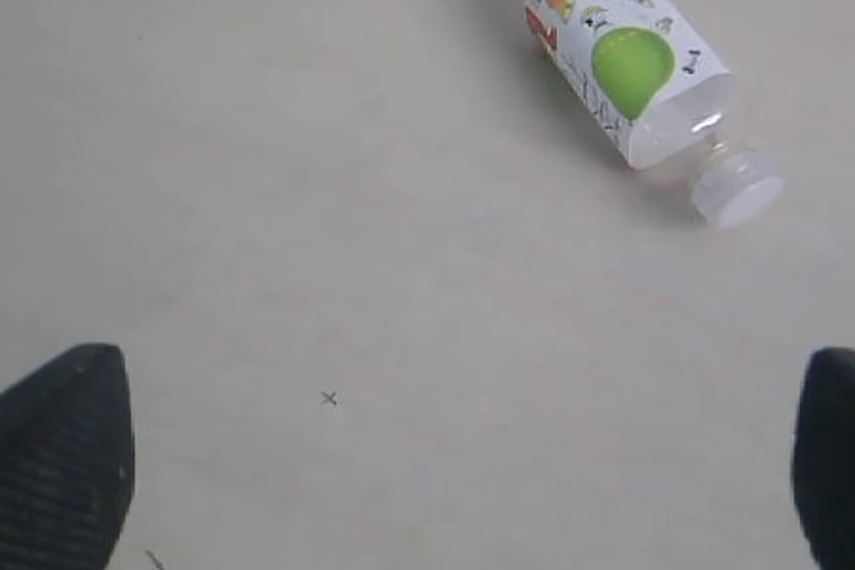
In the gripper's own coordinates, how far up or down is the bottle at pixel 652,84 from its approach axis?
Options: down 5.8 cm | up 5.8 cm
down 5.8 cm
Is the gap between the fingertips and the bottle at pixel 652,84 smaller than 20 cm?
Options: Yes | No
No
